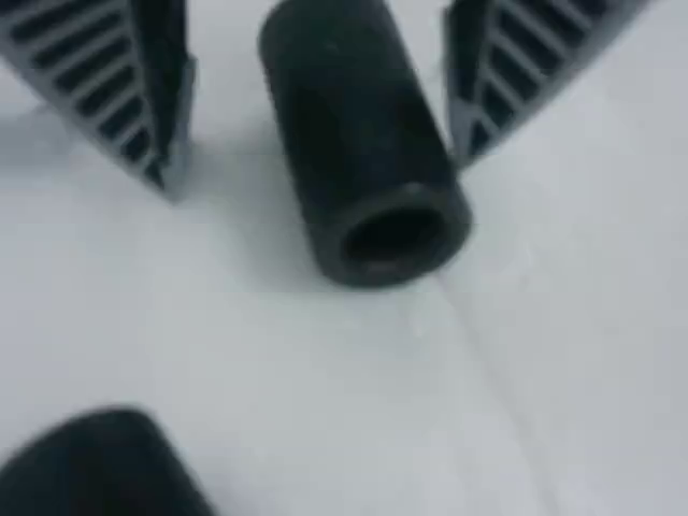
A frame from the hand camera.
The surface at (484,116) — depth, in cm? 8.4 cm
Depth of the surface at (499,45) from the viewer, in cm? 7.2 cm
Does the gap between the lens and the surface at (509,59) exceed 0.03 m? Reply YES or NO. YES
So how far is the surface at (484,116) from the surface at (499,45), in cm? 1.4 cm
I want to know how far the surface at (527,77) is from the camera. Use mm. 74 mm
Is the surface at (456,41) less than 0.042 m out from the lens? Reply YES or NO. NO
